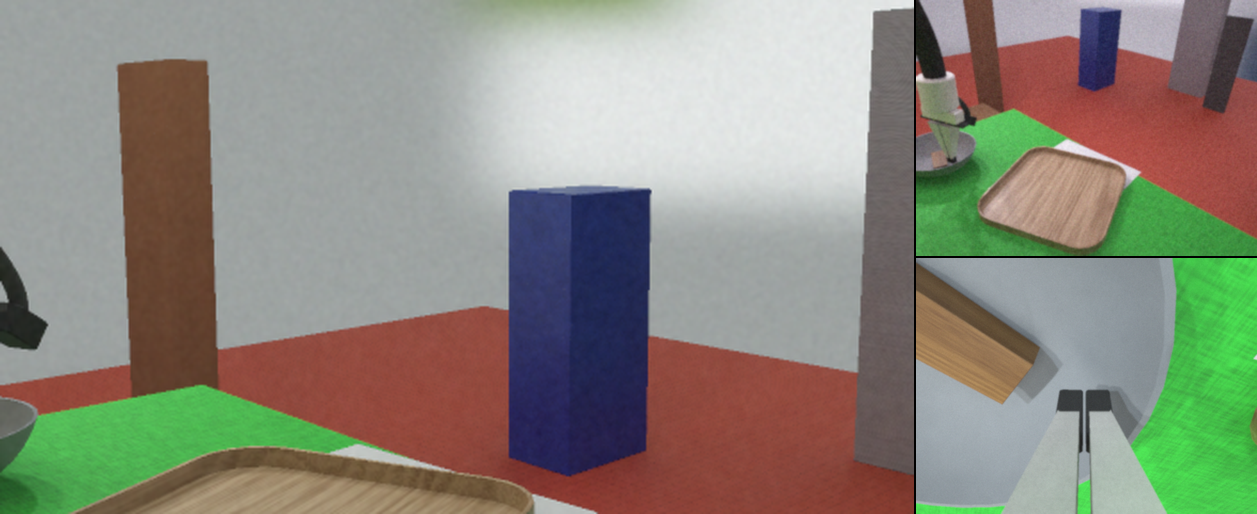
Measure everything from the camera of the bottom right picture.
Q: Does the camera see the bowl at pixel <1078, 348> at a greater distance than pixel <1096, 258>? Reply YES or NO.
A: YES
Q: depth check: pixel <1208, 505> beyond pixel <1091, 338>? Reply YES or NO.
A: YES
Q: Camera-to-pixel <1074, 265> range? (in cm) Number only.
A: 8.6
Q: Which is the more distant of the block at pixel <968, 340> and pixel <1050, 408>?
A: pixel <1050, 408>
